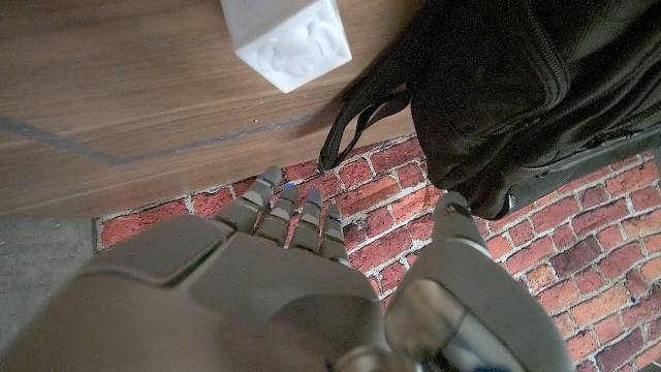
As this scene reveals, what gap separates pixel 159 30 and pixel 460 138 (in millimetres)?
249

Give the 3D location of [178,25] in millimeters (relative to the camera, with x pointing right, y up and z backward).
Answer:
(-104, 103, -152)

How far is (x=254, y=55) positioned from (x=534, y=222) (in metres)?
0.903

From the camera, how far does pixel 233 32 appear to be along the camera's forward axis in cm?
11.4

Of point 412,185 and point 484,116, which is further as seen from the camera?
point 412,185

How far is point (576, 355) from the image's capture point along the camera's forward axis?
0.672m

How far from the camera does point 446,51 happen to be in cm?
19.8

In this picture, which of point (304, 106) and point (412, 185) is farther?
point (412, 185)

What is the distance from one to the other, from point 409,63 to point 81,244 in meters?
0.674

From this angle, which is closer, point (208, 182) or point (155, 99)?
point (155, 99)

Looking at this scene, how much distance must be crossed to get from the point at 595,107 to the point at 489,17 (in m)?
0.082

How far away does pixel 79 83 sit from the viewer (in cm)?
17.2

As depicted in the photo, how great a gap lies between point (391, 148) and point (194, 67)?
1.740ft

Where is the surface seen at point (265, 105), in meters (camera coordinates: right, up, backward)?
(-0.083, 0.098, -0.277)

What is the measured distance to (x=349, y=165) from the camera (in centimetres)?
61.2

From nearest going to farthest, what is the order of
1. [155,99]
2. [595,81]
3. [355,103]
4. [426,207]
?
[595,81]
[155,99]
[355,103]
[426,207]

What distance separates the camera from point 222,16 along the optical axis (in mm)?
155

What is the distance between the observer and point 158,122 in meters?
0.246

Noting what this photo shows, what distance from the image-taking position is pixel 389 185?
2.061 ft

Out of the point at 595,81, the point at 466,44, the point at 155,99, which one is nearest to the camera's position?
the point at 595,81

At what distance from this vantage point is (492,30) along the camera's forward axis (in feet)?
0.466

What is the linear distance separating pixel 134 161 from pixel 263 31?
316 millimetres

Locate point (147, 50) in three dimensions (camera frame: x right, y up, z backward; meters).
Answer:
(-0.133, 0.094, -0.162)
